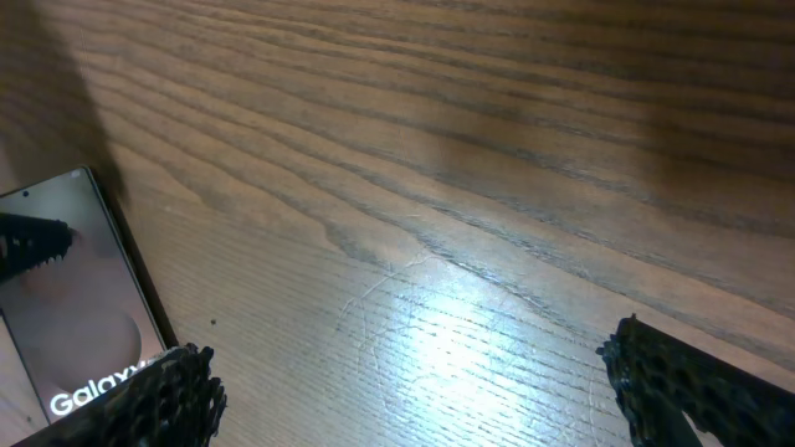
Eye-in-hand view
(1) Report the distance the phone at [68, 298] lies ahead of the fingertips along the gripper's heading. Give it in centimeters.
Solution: 12.2 centimeters.
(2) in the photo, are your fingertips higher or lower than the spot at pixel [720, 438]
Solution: Higher.
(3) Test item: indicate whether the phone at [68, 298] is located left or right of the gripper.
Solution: Left.
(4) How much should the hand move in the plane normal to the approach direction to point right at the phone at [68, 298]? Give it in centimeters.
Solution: 19.3 centimeters to the left / 6.8 centimeters down.
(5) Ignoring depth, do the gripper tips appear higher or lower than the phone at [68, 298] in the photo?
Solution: Lower.
